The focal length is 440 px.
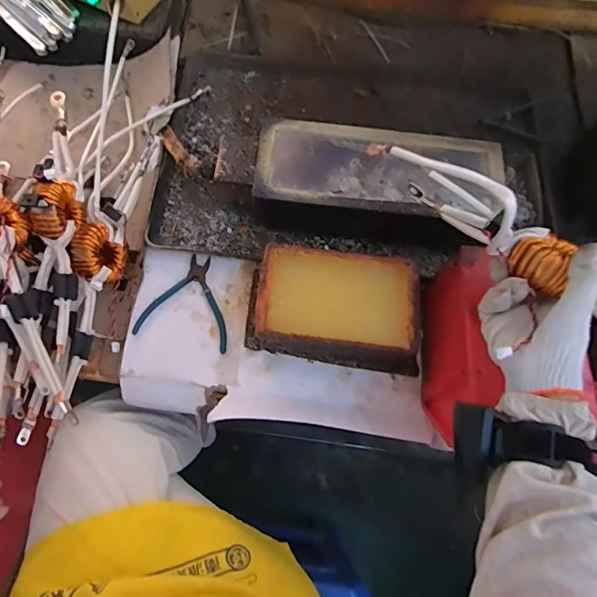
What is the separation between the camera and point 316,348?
1.804ft

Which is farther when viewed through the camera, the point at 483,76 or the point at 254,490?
the point at 254,490

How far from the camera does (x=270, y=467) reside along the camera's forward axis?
4.261 feet

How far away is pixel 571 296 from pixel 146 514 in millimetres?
502

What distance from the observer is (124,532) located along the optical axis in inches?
18.53

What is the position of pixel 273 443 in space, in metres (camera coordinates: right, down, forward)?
(-0.081, 0.449, 1.316)

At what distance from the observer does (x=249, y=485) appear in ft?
4.202

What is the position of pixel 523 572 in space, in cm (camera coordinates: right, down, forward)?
(17.0, 20.9, 33.3)

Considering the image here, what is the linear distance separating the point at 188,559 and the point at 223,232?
0.442 meters

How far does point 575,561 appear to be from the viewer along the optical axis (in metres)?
0.315

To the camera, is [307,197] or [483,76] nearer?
[307,197]

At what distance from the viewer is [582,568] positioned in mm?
311

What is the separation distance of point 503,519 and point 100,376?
0.497 metres

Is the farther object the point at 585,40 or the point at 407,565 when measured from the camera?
the point at 407,565

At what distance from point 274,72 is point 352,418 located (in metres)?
0.631

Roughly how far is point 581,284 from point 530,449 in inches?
6.02

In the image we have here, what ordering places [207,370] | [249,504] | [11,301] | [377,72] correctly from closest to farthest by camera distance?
[11,301] < [207,370] < [377,72] < [249,504]

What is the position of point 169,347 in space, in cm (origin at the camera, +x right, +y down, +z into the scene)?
(-17.5, 6.7, 57.2)

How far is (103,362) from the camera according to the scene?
581 mm

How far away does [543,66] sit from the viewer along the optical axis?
2.901ft

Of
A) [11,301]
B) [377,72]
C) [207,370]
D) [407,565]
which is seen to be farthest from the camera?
[407,565]

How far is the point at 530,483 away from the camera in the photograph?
0.347m

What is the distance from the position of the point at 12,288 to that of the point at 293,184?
37.4 centimetres
